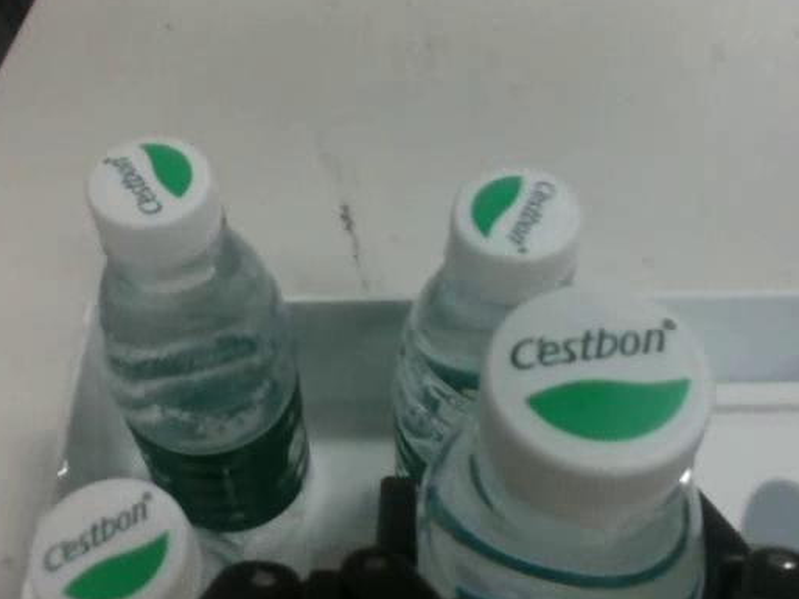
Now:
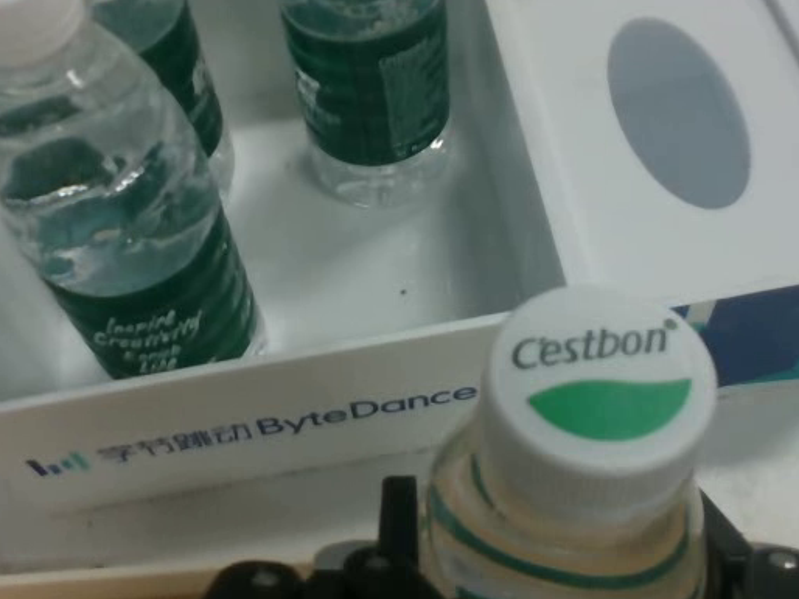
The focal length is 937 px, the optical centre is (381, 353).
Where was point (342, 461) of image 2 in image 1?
out of view
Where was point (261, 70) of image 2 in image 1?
[356, 386]
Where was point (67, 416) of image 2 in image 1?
out of view
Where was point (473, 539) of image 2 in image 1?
moved
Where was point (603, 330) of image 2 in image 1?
moved
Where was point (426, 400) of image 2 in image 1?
out of view
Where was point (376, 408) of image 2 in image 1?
out of view
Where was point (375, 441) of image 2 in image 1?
out of view
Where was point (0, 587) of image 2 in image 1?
out of view
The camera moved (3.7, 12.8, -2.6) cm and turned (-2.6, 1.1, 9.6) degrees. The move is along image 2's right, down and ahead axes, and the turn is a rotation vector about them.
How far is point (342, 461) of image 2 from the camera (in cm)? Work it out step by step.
In image 1: out of view, so can't triangulate
Depth: about 34.4 cm
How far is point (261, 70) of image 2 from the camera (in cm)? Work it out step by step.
In image 1: (356, 386)
Lens distortion: small
With the camera's turn undone = (356, 386) rotated by (2.6, -1.1, -9.6) degrees = (340, 349)
Disparity in y = 349 - 70 = 279 px
Pixels from centre = 349 - 353 = -4 px
Depth = (focal length * move down - pixels from centre * move ahead) / disparity = (937 * 12.8 - (-4) * (-2.6)) / 279 = (11993.6 - 10.4) / 279 = 11983.2 / 279 = 43.0 cm
